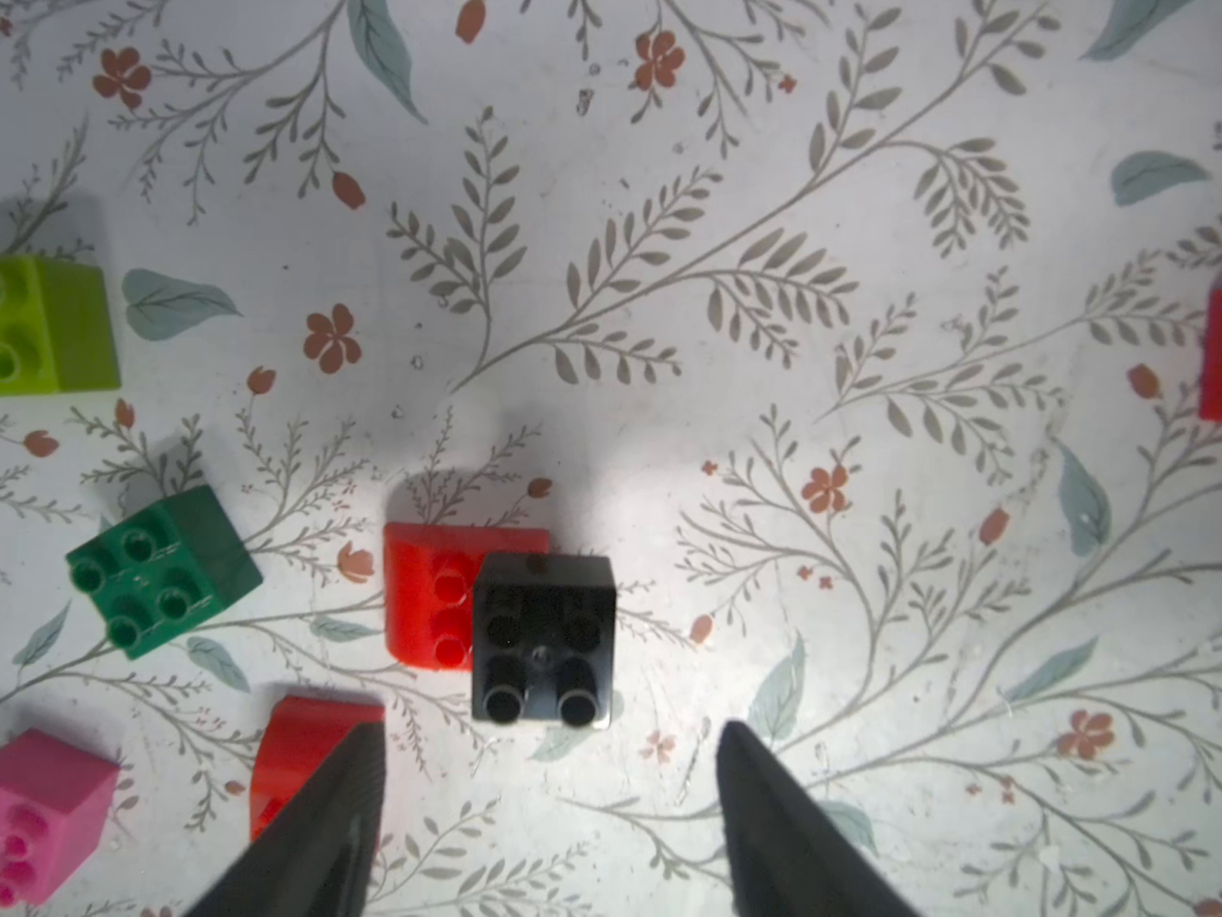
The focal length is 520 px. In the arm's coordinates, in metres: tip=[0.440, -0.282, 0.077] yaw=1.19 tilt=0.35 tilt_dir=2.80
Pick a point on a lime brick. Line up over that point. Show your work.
Lime brick: at (12, 326)
Going straight down, the gripper lands at: (545, 685)
Gap right in the picture: about -0.131 m
Gap up in the picture: about 0.076 m
Picture right, in the arm's axes = (cos(yaw), sin(yaw)) = (cos(1.19), sin(1.19)) = (0.372, 0.928)
Picture up, in the arm's axes = (-sin(yaw), cos(yaw)) = (-0.928, 0.372)
Move = gap right * picture right + gap up * picture up = -0.131 * (0.372, 0.928) + 0.076 * (-0.928, 0.372) = (-0.119, -0.093) m
Target = tip + move = (0.440, -0.282) + (-0.119, -0.093) = (0.321, -0.375) m
Distance to move = sqrt((-0.119)^2 + (-0.093)^2) = 0.151 m
Lined up already (within 0.02 m)? 0.151 >= 0.02, so no
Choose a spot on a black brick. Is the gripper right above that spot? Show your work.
Black brick: at (543, 634)
Going straight down, the gripper lands at: (545, 685)
Gap right in the picture: about -0.001 m
Gap up in the picture: about 0.010 m
Picture right, in the arm's axes = (cos(yaw), sin(yaw)) = (cos(1.19), sin(1.19)) = (0.372, 0.928)
Picture up, in the arm's axes = (-sin(yaw), cos(yaw)) = (-0.928, 0.372)
Move = gap right * picture right + gap up * picture up = -0.001 * (0.372, 0.928) + 0.010 * (-0.928, 0.372) = (-0.010, 0.003) m
Target = tip + move = (0.440, -0.282) + (-0.010, 0.003) = (0.430, -0.279) m
Distance to move = sqrt((-0.010)^2 + 0.003^2) = 0.010 m
Lined up (within 0.02 m)? 0.010 < 0.02, so yes
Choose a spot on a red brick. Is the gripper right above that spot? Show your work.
Red brick: at (427, 591)
Going straight down, the gripper lands at: (545, 685)
Gap right in the picture: about -0.031 m
Gap up in the picture: about 0.012 m
Picture right, in the arm's axes = (cos(yaw), sin(yaw)) = (cos(1.19), sin(1.19)) = (0.372, 0.928)
Picture up, in the arm's axes = (-sin(yaw), cos(yaw)) = (-0.928, 0.372)
Move = gap right * picture right + gap up * picture up = -0.031 * (0.372, 0.928) + 0.012 * (-0.928, 0.372) = (-0.023, -0.024) m
Target = tip + move = (0.440, -0.282) + (-0.023, -0.024) = (0.417, -0.306) m
Distance to move = sqrt((-0.023)^2 + (-0.024)^2) = 0.033 m
Lined up (within 0.02 m)? 0.033 >= 0.02, so no
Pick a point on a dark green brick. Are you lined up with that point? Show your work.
Dark green brick: at (158, 568)
Going straight down, the gripper lands at: (545, 685)
Gap right in the picture: about -0.102 m
Gap up in the picture: about 0.017 m
Picture right, in the arm's axes = (cos(yaw), sin(yaw)) = (cos(1.19), sin(1.19)) = (0.372, 0.928)
Picture up, in the arm's axes = (-sin(yaw), cos(yaw)) = (-0.928, 0.372)
Move = gap right * picture right + gap up * picture up = -0.102 * (0.372, 0.928) + 0.017 * (-0.928, 0.372) = (-0.054, -0.088) m
Target = tip + move = (0.440, -0.282) + (-0.054, -0.088) = (0.386, -0.370) m
Distance to move = sqrt((-0.054)^2 + (-0.088)^2) = 0.103 m
Lined up (within 0.02 m)? 0.103 >= 0.02, so no
